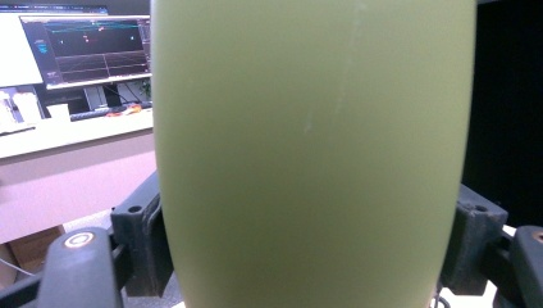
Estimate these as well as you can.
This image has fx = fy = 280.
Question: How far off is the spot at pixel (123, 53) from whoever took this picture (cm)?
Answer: Depth: 161 centimetres.

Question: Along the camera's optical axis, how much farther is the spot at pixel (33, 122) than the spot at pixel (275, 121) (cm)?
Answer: by 132 centimetres

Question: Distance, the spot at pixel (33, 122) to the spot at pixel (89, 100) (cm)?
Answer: Approximately 243 centimetres.

